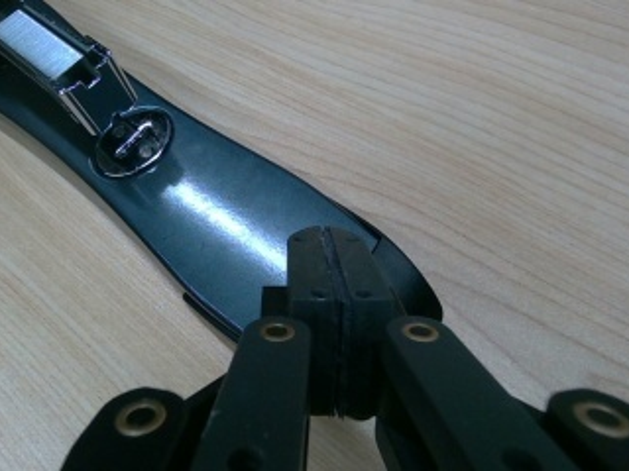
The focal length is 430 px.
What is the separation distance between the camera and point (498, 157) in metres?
0.146

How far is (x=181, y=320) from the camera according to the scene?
5.02 inches

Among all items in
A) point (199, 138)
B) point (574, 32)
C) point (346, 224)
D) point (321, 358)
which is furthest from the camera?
point (574, 32)

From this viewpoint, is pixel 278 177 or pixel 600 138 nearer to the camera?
pixel 278 177

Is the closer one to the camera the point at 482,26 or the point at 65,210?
the point at 65,210

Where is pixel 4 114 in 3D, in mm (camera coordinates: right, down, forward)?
(-114, -45, 149)

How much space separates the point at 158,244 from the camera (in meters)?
0.127

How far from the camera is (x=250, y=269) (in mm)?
103

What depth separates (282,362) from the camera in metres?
0.061

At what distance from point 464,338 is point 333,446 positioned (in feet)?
0.153

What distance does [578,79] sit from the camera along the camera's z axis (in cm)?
15.7

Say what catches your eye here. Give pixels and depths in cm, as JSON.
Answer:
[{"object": "metal staple channel", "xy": [50, 44], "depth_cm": 11.9}]

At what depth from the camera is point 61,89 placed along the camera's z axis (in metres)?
0.110

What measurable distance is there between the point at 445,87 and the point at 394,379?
12.6 cm

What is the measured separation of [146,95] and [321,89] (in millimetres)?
64

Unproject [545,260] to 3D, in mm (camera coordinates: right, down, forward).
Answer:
(68, 7, 131)

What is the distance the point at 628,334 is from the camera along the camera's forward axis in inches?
4.77

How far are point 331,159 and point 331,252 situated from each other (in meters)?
0.063
